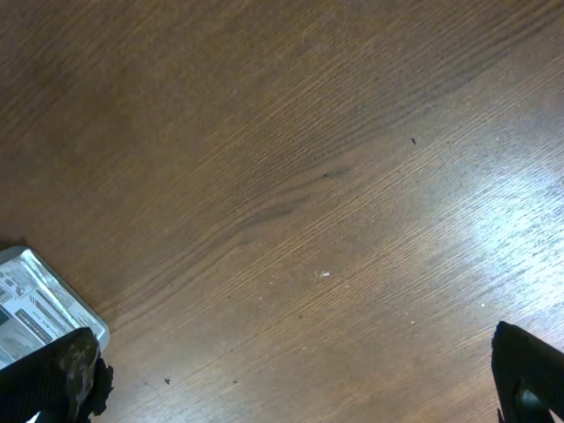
which one is more distant the surface at column 282, row 44 or the surface at column 208, row 240 the surface at column 208, row 240
Please tell me whether the surface at column 375, row 402 or the surface at column 442, row 34 is farther from the camera. the surface at column 375, row 402
Need the farther of the surface at column 246, row 375 and the surface at column 494, row 121 from the camera. the surface at column 246, row 375
How far off is the surface at column 337, row 21 from whoever took this picture? around 10.2 in
How long would a straight line from the surface at column 208, row 240 to the surface at column 337, row 21 be? around 7.4 in
